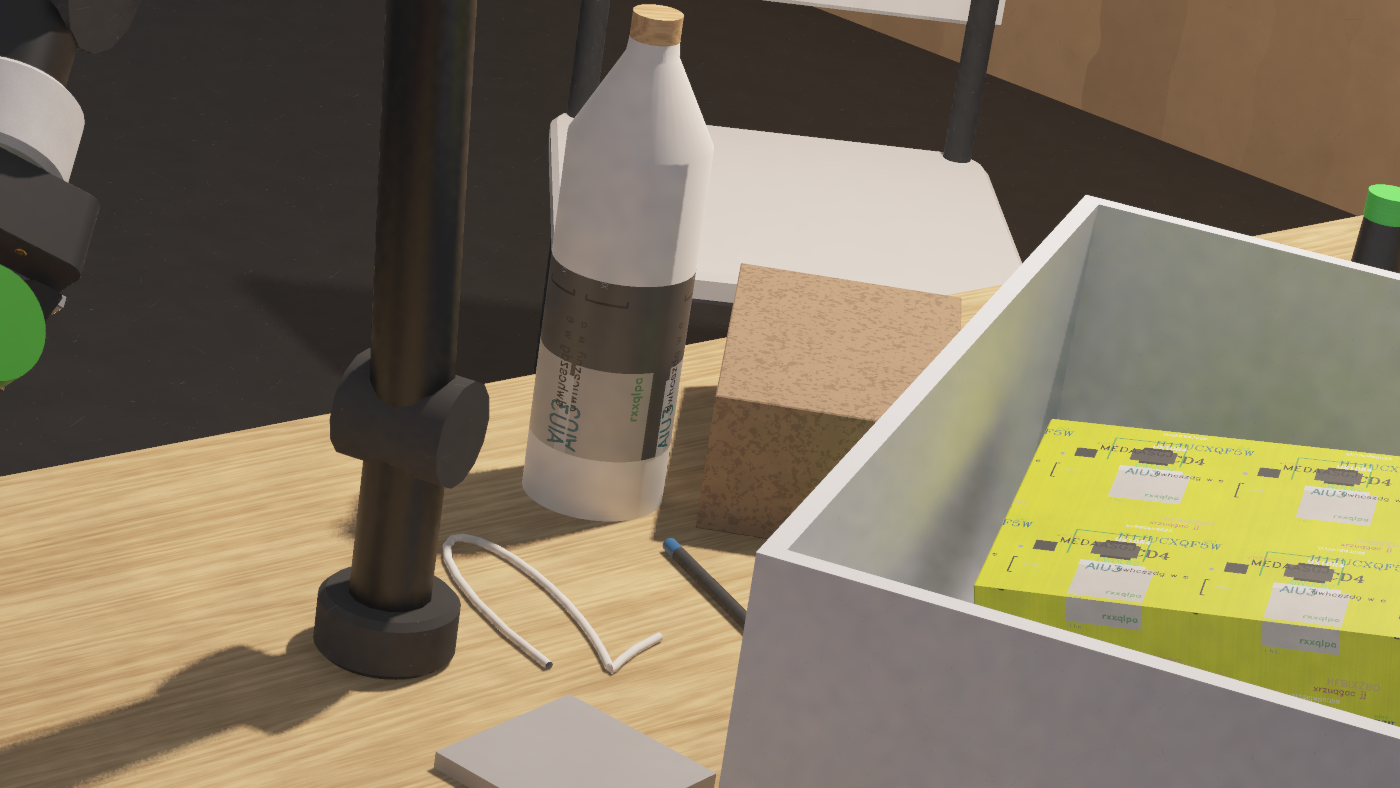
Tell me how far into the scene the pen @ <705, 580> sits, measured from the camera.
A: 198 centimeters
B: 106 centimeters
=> A: 198 centimeters
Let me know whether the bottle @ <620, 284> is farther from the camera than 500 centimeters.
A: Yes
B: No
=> B: No
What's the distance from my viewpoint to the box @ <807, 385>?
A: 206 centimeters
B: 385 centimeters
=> A: 206 centimeters
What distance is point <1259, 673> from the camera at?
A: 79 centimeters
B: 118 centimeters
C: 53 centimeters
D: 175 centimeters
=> D: 175 centimeters
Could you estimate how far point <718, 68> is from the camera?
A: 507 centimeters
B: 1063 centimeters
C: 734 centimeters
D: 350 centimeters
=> A: 507 centimeters
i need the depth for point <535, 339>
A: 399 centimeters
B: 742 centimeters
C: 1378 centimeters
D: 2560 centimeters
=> A: 399 centimeters
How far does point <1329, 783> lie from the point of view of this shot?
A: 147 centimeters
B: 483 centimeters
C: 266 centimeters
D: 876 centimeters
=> A: 147 centimeters
